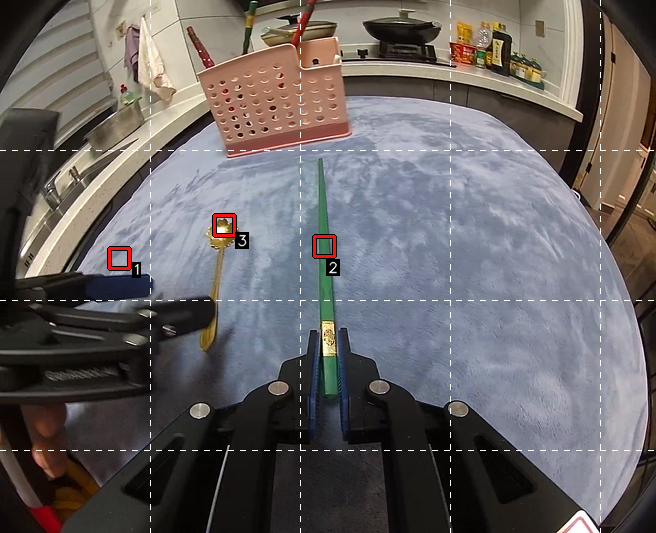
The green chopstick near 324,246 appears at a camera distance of 7 inches.
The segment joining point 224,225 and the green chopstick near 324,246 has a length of 4 inches.
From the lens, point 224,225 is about 8 inches away.
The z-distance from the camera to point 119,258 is 9 inches.
